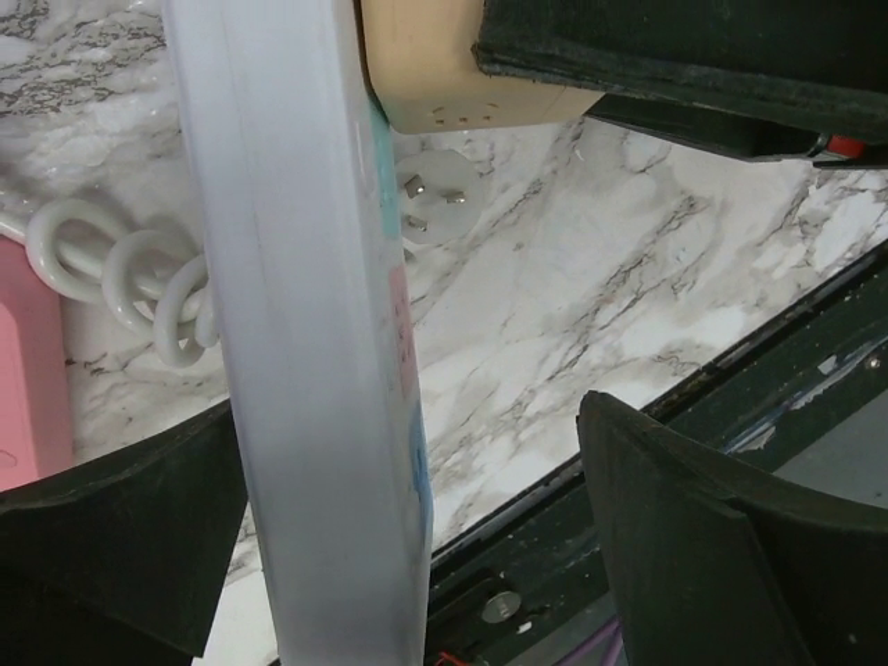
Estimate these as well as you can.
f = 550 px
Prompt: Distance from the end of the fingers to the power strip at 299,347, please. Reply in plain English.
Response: Distance from the claw tips to the power strip at 299,347 is estimated at 6.0 centimeters.

